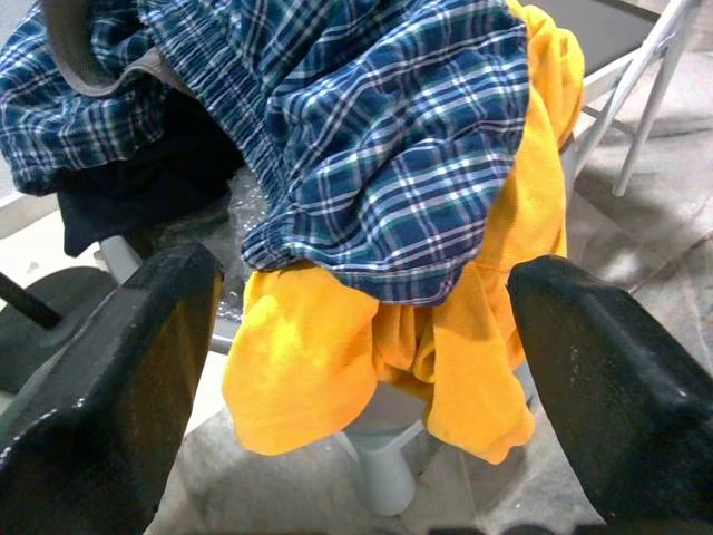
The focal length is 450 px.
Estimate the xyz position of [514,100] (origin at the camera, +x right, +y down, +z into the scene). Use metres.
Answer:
(0.063, -0.064, 0.180)

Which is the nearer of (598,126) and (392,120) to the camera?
(392,120)

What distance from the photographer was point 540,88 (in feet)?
0.845

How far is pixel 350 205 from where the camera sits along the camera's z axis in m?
0.168

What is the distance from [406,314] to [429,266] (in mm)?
60

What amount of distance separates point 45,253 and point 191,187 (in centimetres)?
109.1

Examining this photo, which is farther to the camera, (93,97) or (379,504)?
(379,504)

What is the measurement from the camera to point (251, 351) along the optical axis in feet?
0.673

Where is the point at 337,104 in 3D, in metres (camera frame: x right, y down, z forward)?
(-0.007, -0.058, 0.168)

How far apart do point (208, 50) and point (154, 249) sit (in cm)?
14.7

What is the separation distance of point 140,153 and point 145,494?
27.0 cm

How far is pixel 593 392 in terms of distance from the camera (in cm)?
7.1

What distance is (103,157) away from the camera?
0.271 meters

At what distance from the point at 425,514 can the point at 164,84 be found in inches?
27.05

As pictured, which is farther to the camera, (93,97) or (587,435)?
(93,97)

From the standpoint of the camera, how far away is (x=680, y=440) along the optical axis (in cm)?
5.6

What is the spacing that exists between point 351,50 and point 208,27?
0.081 m

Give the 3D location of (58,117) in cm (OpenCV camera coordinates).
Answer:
(-17.4, -8.4, 26.5)

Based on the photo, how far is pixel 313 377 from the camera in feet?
0.649

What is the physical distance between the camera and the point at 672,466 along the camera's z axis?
5.8 centimetres

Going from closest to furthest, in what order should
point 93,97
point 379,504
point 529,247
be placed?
point 529,247 → point 93,97 → point 379,504

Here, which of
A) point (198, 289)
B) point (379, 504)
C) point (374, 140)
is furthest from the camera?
point (379, 504)

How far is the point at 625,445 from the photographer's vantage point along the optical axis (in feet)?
0.210
